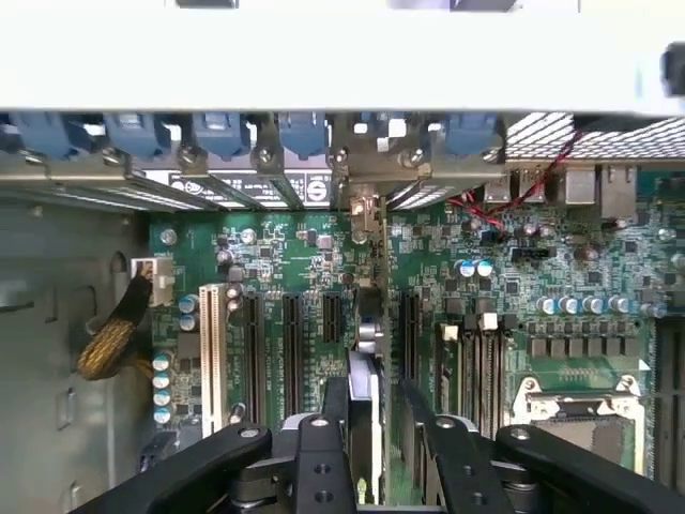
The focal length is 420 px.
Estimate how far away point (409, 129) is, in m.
0.114
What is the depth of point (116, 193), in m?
0.141
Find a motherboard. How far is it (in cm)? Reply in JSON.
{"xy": [524, 318], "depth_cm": 22.8}
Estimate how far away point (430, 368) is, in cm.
22.7
